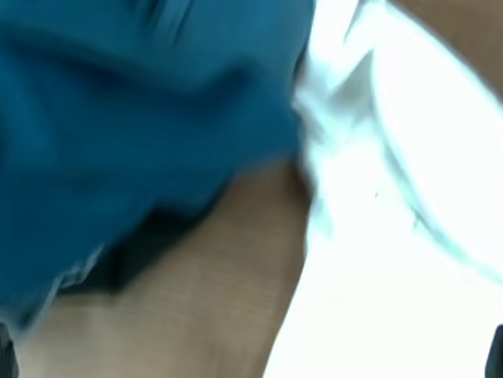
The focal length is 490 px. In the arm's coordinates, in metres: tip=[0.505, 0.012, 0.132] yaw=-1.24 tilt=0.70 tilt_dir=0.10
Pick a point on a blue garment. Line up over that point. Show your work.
Blue garment: at (35, 79)
Where the gripper would land: (197, 312)
Gap right in the image ~ -0.052 m
Gap up in the image ~ 0.063 m
Image right, in the arm's axes = (cos(yaw), sin(yaw)) = (cos(-1.24), sin(-1.24)) = (0.325, -0.946)
Image up, in the arm's axes = (-sin(yaw), cos(yaw)) = (0.946, 0.325)
Move = gap right * image right + gap up * image up = -0.052 * (0.325, -0.946) + 0.063 * (0.946, 0.325) = (0.043, 0.070) m
Goal = tip + move = (0.505, 0.012) + (0.043, 0.070) = (0.548, 0.082) m
Distance to move = sqrt(0.043**2 + 0.070**2) = 0.082 m
Already lined up (within 0.02 m)? 0.082 >= 0.02, so no
